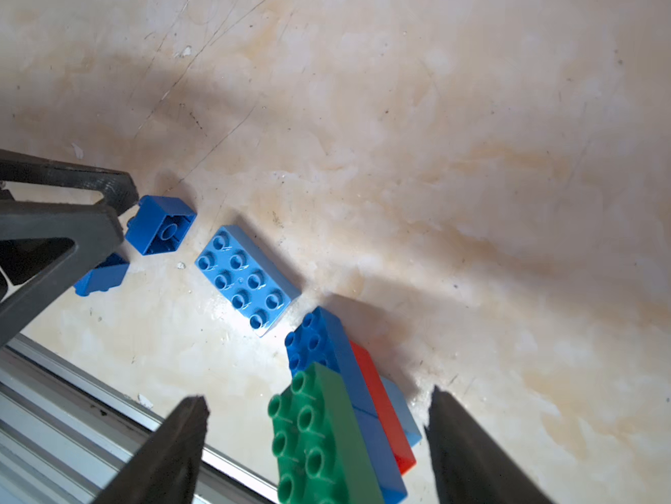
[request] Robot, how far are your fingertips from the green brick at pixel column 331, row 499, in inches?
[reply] 1.6
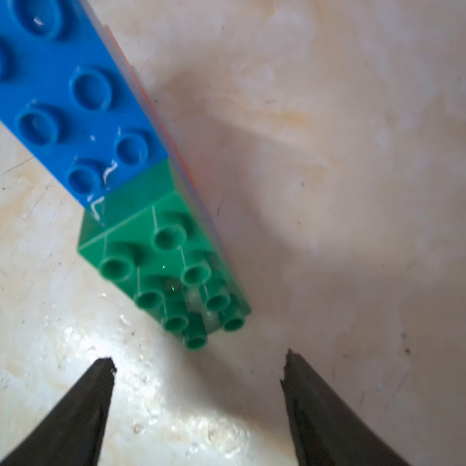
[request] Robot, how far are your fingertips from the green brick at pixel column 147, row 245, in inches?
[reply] 2.1
